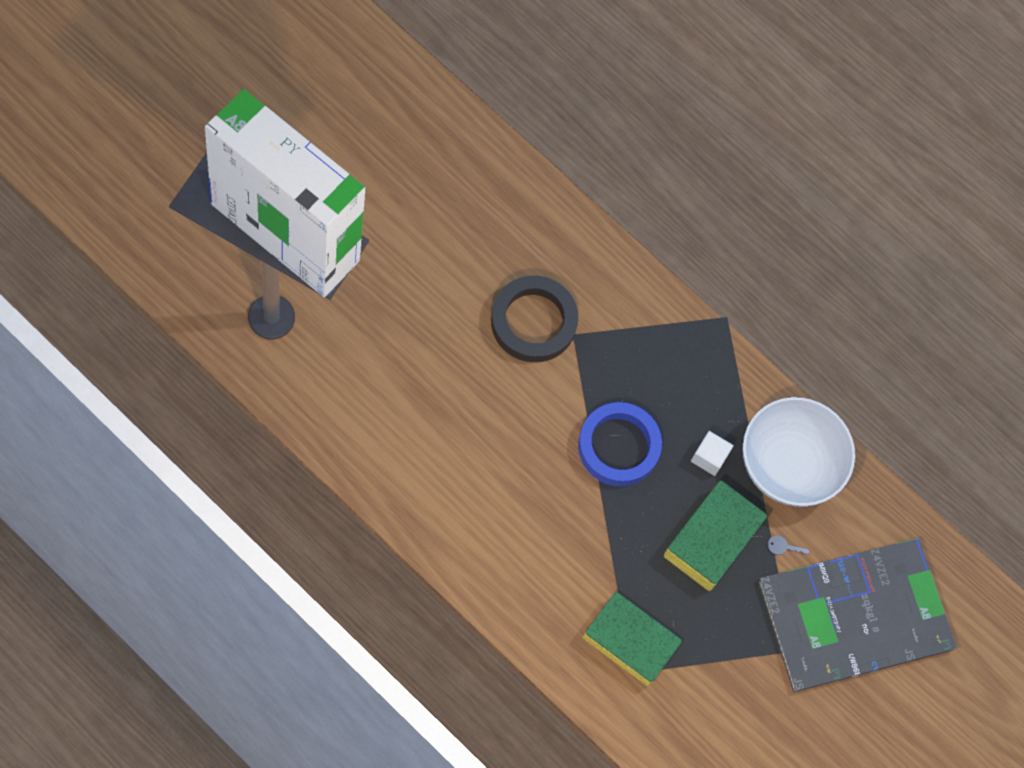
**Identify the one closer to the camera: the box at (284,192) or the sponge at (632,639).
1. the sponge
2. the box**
2

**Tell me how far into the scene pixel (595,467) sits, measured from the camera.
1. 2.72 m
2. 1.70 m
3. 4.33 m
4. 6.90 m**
1

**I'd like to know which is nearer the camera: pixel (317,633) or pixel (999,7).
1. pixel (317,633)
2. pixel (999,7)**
1

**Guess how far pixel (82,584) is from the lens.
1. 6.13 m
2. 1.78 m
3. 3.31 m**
3

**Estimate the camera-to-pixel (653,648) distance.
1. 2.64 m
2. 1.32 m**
1

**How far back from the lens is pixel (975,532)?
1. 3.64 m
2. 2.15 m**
1

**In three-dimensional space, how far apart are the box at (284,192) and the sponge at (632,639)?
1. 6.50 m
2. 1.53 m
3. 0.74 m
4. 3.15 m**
3

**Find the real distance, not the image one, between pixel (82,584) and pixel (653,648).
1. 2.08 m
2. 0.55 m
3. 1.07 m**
3

